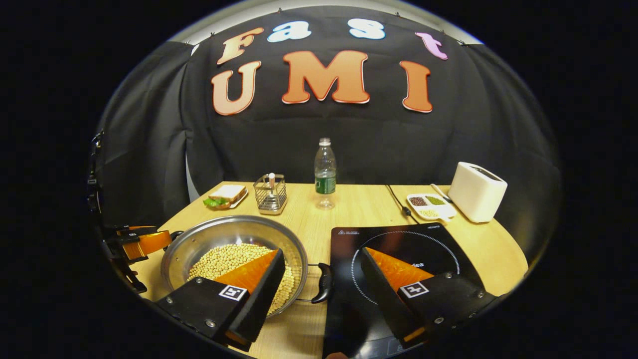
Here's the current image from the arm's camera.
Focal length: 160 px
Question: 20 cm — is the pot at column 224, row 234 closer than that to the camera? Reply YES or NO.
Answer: NO

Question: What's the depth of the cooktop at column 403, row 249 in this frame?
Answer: 24 cm

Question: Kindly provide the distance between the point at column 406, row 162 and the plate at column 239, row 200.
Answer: 72 cm

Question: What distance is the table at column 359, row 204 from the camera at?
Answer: 51 cm

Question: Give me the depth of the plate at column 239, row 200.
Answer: 52 cm

